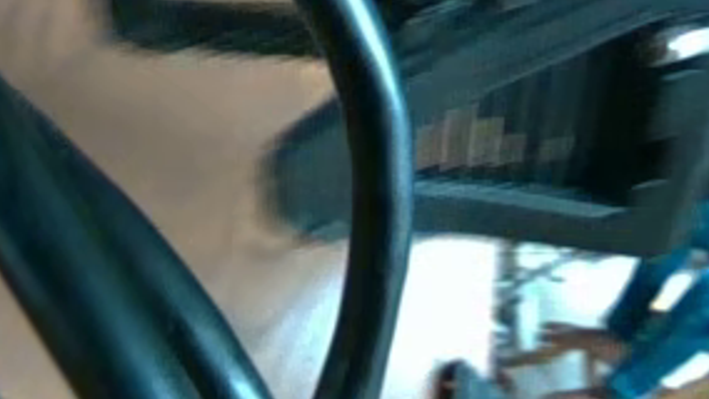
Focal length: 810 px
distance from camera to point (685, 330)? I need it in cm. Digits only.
192.3
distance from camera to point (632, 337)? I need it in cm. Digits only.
211.3
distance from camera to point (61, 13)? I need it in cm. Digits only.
56.0
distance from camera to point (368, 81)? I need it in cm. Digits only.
7.4
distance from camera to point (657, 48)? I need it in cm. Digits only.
12.3
